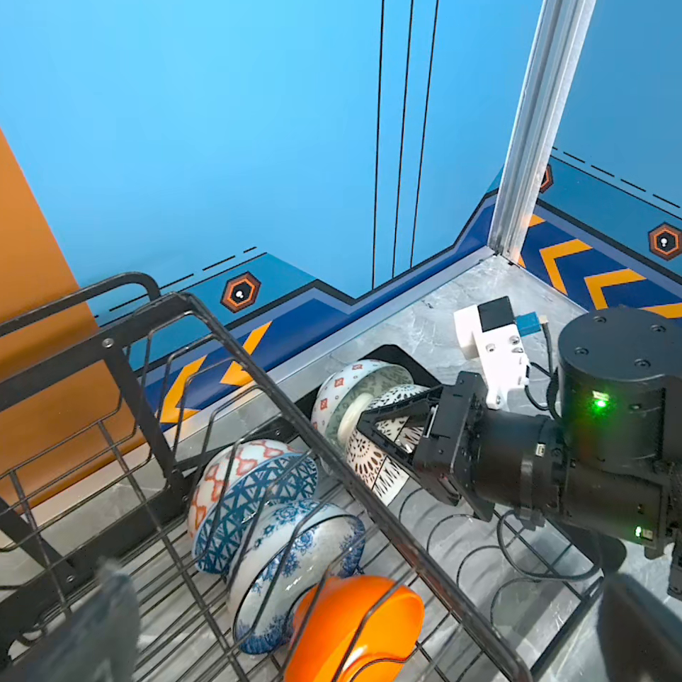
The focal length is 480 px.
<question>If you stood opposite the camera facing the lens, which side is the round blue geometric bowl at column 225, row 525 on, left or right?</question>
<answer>Right.</answer>
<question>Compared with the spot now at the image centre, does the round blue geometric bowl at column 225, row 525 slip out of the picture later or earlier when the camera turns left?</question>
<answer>Later.</answer>
